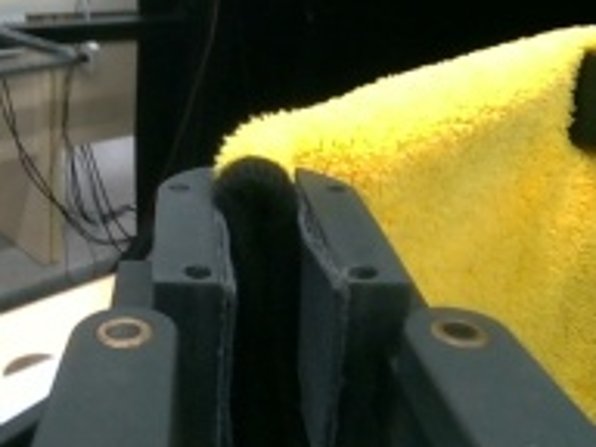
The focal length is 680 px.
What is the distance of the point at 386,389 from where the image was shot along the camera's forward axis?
0.077 m

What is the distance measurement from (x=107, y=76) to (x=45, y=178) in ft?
0.982

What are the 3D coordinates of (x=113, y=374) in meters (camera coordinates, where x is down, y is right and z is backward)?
(0.014, -0.017, -0.062)

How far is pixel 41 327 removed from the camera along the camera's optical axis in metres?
0.541

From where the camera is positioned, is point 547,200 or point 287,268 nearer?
point 287,268

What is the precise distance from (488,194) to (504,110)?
0.020 metres

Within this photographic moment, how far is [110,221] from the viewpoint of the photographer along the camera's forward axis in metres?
1.827

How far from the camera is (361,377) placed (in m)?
0.078

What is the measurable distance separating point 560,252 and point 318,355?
12.5 centimetres

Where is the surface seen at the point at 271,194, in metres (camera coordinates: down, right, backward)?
(-0.004, -0.004, -0.092)

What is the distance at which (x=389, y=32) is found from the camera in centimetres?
137.3

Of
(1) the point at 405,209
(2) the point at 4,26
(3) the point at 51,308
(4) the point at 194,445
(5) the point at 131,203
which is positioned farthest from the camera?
(5) the point at 131,203

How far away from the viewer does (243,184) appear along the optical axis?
0.300 feet

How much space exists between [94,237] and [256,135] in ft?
5.828

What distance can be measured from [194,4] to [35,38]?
0.387 meters

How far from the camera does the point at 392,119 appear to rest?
0.130m

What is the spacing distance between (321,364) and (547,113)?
0.125m

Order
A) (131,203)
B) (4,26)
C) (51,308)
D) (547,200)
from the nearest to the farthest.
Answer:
1. (547,200)
2. (51,308)
3. (4,26)
4. (131,203)

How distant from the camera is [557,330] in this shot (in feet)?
0.630

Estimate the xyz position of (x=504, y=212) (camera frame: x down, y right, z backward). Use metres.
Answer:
(-0.003, 0.049, -0.174)

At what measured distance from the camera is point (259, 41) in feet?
4.966

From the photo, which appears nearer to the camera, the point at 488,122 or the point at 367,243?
the point at 367,243

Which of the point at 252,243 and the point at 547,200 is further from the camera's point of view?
the point at 547,200
